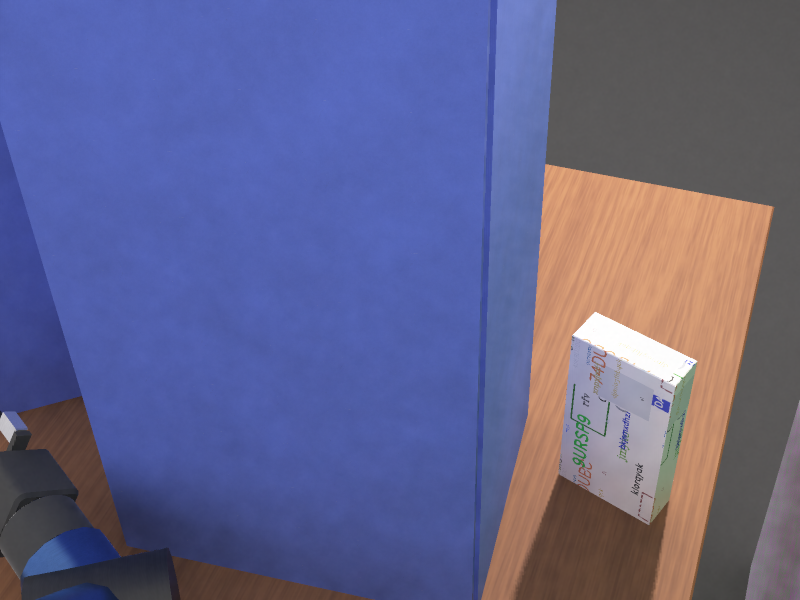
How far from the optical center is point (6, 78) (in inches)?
28.61

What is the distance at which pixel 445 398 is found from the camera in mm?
815

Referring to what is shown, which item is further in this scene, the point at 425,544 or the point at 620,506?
the point at 620,506

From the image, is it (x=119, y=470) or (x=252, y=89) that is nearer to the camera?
(x=252, y=89)

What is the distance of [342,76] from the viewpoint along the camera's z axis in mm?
661

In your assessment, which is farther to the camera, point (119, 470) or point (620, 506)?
point (620, 506)

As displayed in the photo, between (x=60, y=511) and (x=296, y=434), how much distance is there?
21.5 cm

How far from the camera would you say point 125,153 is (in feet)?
2.43

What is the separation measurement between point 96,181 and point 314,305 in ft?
0.53

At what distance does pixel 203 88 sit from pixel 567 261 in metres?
0.70

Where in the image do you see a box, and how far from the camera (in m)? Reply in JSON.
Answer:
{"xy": [624, 416], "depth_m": 0.993}

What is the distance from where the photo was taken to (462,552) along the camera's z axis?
92.8 centimetres

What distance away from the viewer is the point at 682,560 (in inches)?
40.40

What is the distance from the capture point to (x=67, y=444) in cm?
114.0

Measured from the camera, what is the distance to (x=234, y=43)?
665 millimetres

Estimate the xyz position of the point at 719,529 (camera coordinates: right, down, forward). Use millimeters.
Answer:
(500, 359, 1875)

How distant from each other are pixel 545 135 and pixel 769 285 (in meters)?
1.50

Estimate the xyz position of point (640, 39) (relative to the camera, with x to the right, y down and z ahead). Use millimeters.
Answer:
(596, -646, 2969)
